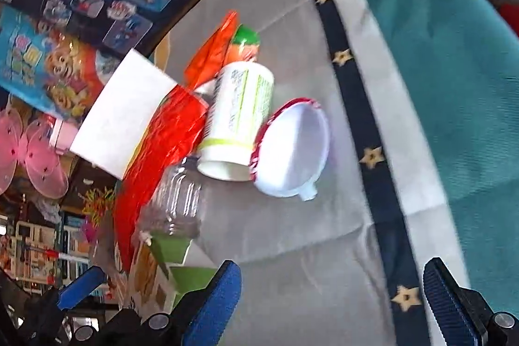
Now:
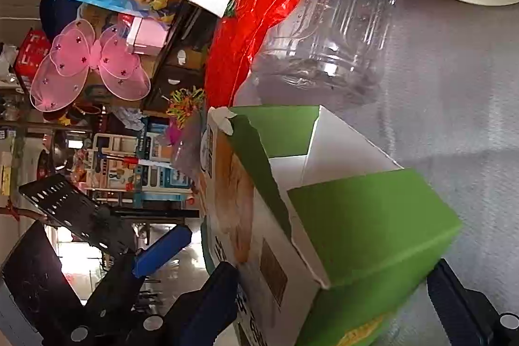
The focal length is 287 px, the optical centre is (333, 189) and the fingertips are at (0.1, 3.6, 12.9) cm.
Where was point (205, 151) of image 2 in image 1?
[118, 257]
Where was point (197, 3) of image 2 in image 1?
[103, 168]
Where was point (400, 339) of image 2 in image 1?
out of view
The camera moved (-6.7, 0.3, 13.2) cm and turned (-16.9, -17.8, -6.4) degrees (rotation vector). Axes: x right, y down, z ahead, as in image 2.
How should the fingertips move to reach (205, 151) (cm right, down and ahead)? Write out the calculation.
Same point in image 1: (118, 257)
Lens distortion: too large to triangulate
Estimated depth ≈ 12.0 cm
Right of the camera ≈ -5.8 cm
Down from the camera ≈ -1.7 cm
Offset = (right, down, depth) - fingertips = (-5.8, -1.7, 12.0) - (0.1, 3.6, 12.9) = (-5.9, -5.3, -0.9) cm
Between the fingers? no
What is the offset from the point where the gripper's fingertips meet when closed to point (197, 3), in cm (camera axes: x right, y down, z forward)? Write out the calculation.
Same point in image 1: (103, 168)
Lens distortion: too large to triangulate
Estimated depth ≈ 14.7 cm
Right of the camera ≈ -9.1 cm
Down from the camera ≈ -12.5 cm
Offset = (right, down, depth) - fingertips = (-9.1, -12.5, 14.7) - (0.1, 3.6, 12.9) = (-9.2, -16.1, 1.8) cm
Between the fingers? no
